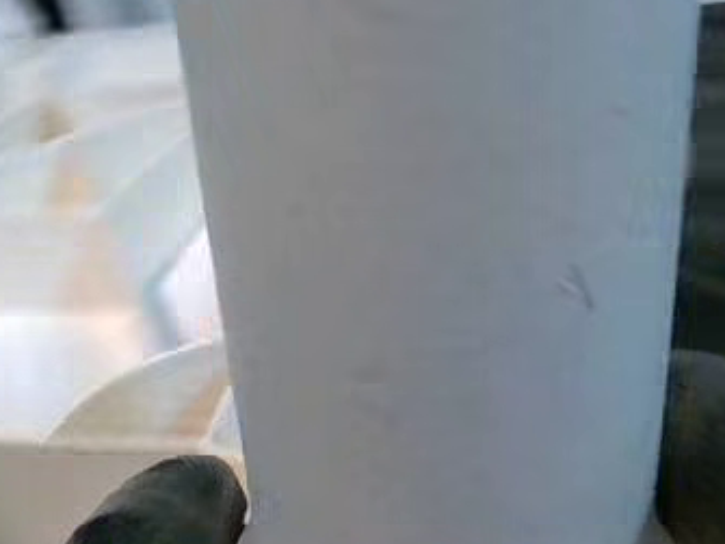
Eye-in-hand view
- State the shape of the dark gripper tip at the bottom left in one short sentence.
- It has a rounded, fingertip-like shape.
- What's the depth of the point near (436, 263) in this frame?
- about 2.3 inches
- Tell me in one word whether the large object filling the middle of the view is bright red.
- No
- How far off is the spot at pixel (265, 282) from whoever took this picture?
- about 2.5 inches
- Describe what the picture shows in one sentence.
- A plain, pale grey object with a small mark on it fills the middle of a blurry close-up, with dark rounded gripper tips at the lower edges and a bright, pale patterned surface behind it on the left.
